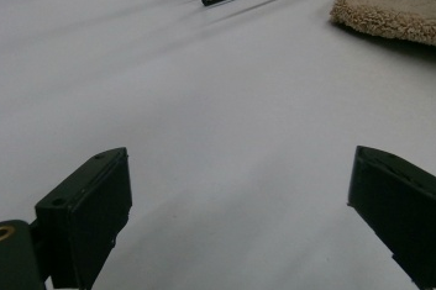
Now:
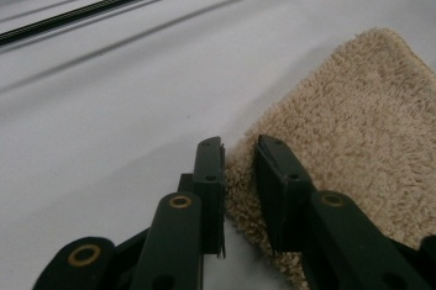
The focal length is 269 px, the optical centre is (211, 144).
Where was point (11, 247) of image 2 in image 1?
[253, 69]
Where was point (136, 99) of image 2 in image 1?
[284, 22]
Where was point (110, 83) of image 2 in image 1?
[268, 17]
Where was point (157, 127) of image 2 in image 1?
[299, 32]
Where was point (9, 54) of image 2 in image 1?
[216, 7]
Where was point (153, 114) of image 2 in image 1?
[295, 27]
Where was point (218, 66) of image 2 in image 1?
[319, 10]
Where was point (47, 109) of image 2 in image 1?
[244, 26]
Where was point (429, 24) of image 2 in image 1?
out of view
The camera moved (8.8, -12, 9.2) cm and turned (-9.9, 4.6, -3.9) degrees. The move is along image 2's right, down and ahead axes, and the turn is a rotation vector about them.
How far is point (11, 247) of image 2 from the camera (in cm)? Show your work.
In image 1: (253, 69)
Lens distortion: small
Without the rotation = (253, 69) rotated by (9.9, -4.6, 3.9) degrees = (240, 19)
Parallax in x = 240 - 11 = 229 px
Pixels from centre = 240 - 211 = 29 px
Depth = (focal length × move right - pixels from centre × move ahead) / parallax = (269 × 8.8 - 29 × 9.2) / 229 = (2367.2 - 266.8) / 229 = 2100.4 / 229 = 9.2 cm
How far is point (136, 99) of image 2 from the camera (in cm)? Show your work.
In image 1: (284, 22)
Lens distortion: small
Without the rotation = (284, 22) rotated by (9.9, -4.6, 3.9) degrees = (278, -31)
Parallax in x = 278 - 136 = 142 px
Pixels from centre = 278 - 211 = 67 px
Depth = (focal length × move right - pixels from centre × move ahead) / parallax = (269 × 8.8 - 67 × 9.2) / 142 = (2367.2 - 616.4) / 142 = 1750.8 / 142 = 12.3 cm
